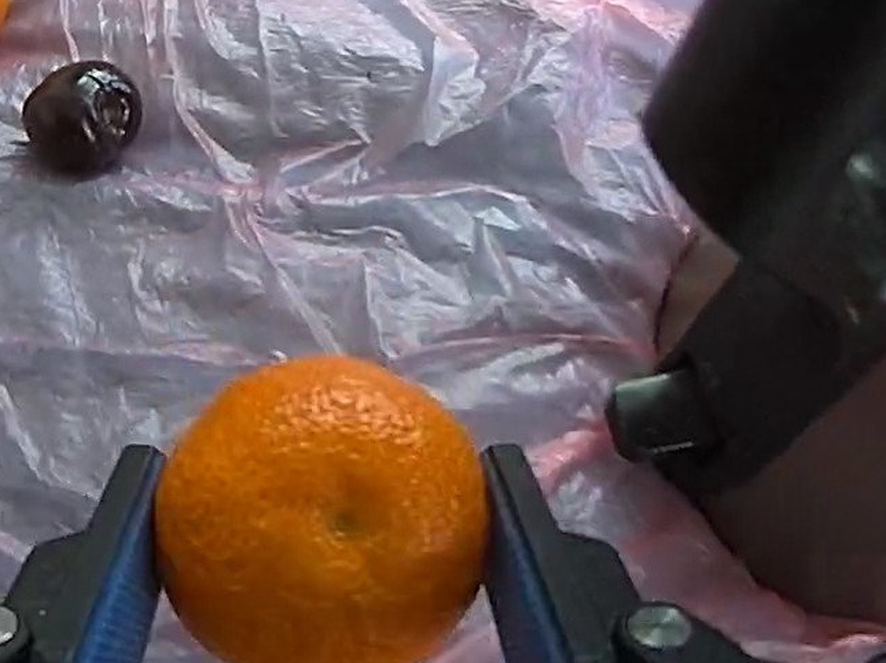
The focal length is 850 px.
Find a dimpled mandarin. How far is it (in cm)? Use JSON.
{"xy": [326, 523], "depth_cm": 9.4}
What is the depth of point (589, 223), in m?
0.214
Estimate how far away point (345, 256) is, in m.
0.197
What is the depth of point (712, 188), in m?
0.098
